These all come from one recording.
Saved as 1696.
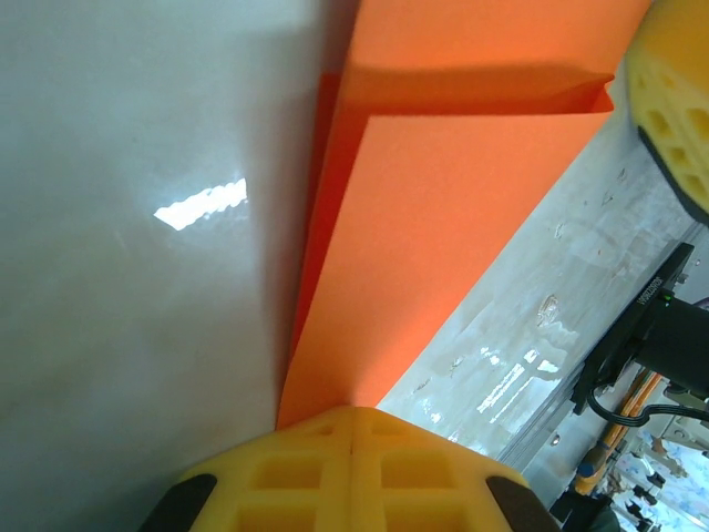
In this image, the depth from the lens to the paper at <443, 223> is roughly 7.6 centimeters.
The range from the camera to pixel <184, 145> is 4.5 centimeters.
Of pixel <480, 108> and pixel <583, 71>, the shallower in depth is pixel <480, 108>.
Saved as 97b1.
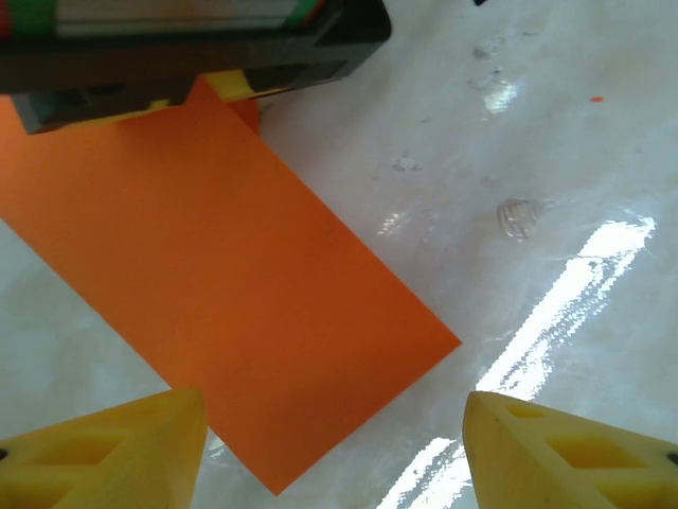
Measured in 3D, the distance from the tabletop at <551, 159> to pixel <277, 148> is 9.1 centimeters.
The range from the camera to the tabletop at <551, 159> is 13.5 centimeters.
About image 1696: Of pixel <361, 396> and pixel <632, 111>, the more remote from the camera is pixel <632, 111>.
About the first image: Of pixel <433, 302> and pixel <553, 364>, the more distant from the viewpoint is pixel <553, 364>.
